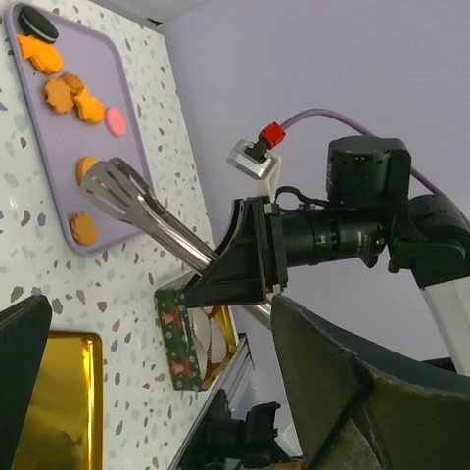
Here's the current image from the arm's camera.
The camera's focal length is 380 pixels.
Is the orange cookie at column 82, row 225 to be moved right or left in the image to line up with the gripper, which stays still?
right
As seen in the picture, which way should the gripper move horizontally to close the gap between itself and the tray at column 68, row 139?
left
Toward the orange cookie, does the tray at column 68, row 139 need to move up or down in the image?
down
